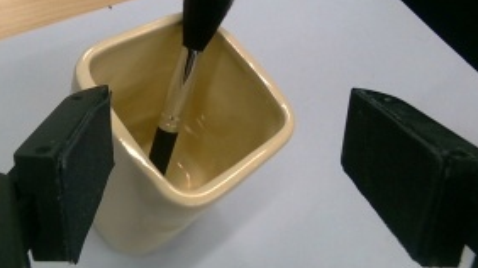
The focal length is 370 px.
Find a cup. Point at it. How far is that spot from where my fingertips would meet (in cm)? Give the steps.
Where the fingertips would meet: pixel (224, 115), depth ≈ 11.2 cm
Cup: pixel (172, 192), depth ≈ 13.6 cm
Ahead = object depth - fingertip depth = 13.6 - 11.2 = 2.4 cm
Right of the fingertips ≈ -1.7 cm
Down from the fingertips ≈ 2.9 cm
Distance = √(ahead² + right² + down²) = √(2.4² + (-1.7)² + 2.9²) = 4.1 cm
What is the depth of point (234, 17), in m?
0.375
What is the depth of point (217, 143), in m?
0.228
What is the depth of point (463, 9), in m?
0.659
